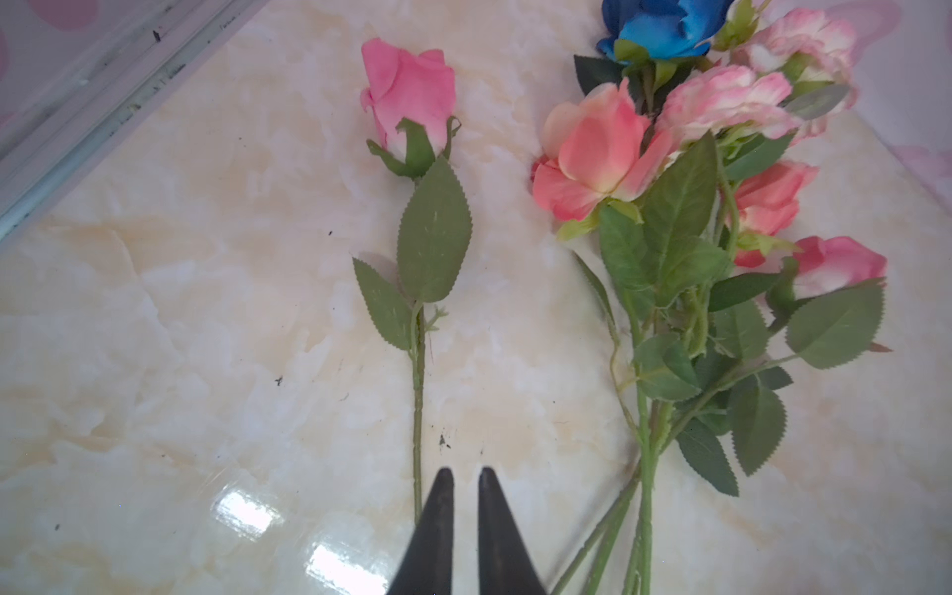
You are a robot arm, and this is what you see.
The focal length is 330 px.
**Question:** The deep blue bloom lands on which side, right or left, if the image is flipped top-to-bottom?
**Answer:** right

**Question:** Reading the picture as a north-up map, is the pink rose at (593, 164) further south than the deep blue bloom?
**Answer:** yes

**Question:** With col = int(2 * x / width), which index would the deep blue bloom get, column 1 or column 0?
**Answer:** column 1

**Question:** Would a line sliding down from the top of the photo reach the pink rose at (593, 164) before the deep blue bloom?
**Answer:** no

